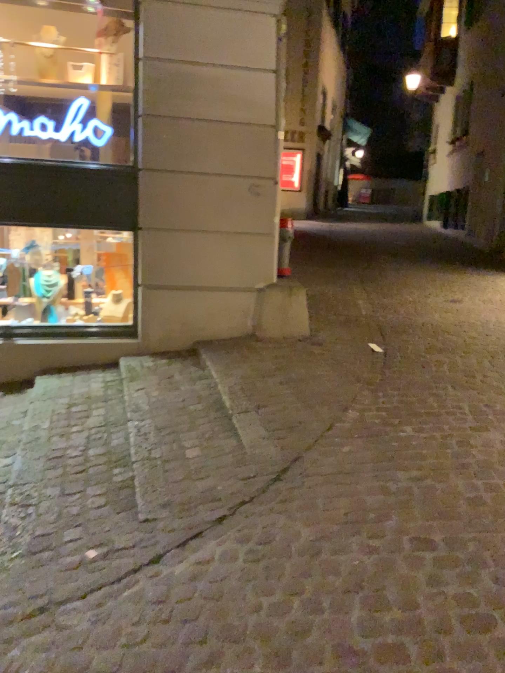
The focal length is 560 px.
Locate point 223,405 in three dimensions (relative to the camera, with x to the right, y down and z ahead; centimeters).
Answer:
(-18, 49, 362)

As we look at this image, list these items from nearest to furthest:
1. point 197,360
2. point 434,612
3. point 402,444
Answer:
point 434,612 < point 402,444 < point 197,360

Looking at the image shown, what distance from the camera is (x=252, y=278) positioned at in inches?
192

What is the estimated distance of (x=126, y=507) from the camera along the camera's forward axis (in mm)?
2621

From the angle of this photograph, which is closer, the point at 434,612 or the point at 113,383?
the point at 434,612

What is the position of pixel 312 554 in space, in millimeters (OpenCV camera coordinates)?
(237, 868, 2152)

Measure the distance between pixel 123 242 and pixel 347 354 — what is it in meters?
2.09

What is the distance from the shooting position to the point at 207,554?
223 cm

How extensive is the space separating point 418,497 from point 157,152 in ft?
10.9

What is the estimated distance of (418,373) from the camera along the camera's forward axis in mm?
4012

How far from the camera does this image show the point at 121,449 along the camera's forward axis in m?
3.19

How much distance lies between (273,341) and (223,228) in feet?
3.43

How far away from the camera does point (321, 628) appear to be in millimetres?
1778

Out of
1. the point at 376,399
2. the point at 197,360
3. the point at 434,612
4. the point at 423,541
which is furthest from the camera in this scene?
the point at 197,360

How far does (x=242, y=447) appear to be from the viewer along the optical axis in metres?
3.10

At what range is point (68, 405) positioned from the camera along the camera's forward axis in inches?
153

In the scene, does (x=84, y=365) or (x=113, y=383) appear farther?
(x=84, y=365)

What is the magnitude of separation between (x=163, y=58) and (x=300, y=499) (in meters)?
3.54

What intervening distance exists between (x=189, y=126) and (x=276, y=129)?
717mm

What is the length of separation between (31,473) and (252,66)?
347cm

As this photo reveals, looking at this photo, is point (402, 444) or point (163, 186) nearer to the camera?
point (402, 444)

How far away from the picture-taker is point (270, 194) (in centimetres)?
477

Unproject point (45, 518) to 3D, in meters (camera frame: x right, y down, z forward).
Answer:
(-0.96, 0.87, 2.59)
